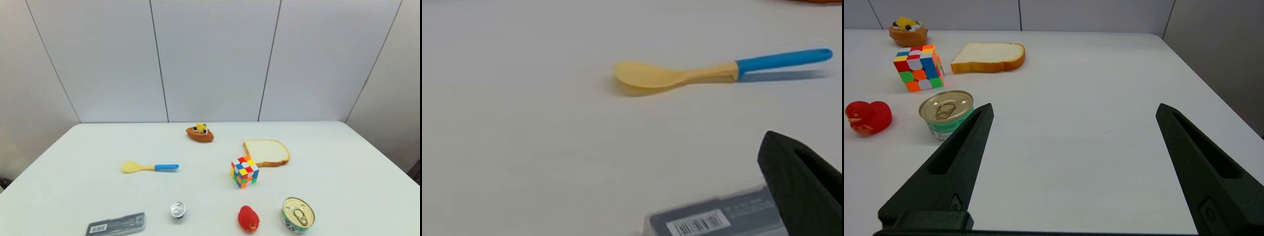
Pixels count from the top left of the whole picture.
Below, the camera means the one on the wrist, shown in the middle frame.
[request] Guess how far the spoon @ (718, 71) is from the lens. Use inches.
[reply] 16.5
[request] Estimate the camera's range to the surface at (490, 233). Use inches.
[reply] 11.0
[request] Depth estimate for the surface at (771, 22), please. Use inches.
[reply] 20.4
